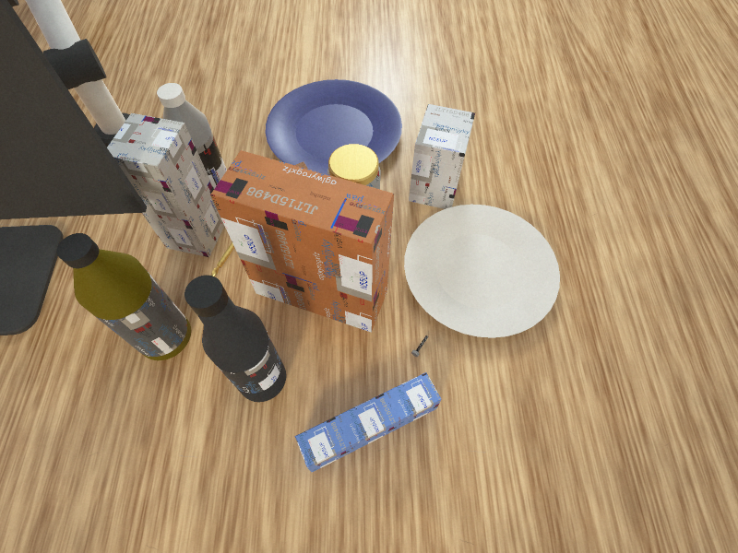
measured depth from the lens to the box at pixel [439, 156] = 24 inches
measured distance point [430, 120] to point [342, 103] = 9 inches
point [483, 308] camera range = 24 inches
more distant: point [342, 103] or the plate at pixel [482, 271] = Point [342, 103]
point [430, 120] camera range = 25 inches
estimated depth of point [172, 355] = 23 inches
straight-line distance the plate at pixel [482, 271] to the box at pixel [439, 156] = 7 inches
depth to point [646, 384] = 22 inches
